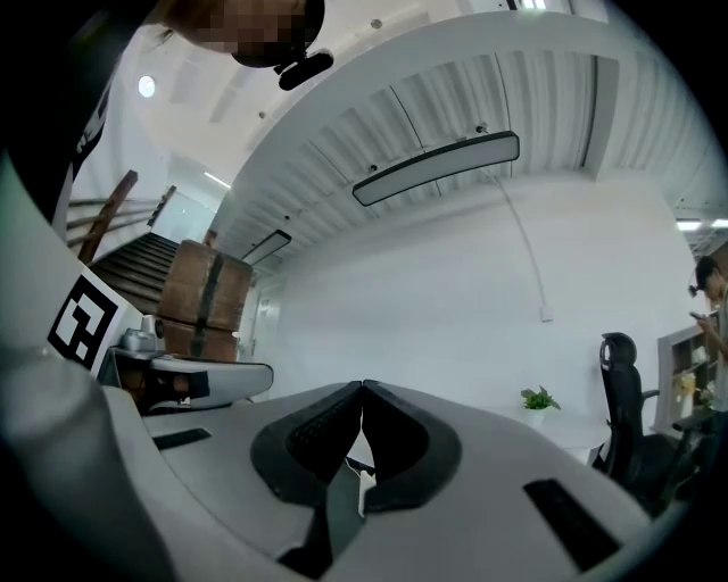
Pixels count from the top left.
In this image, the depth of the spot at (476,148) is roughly 30 in.
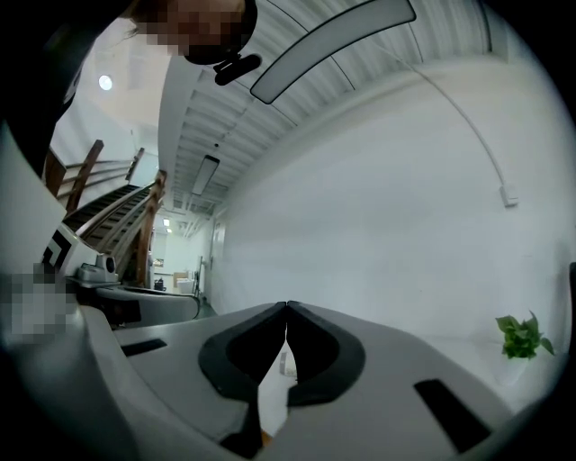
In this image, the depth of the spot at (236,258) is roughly 72 in.
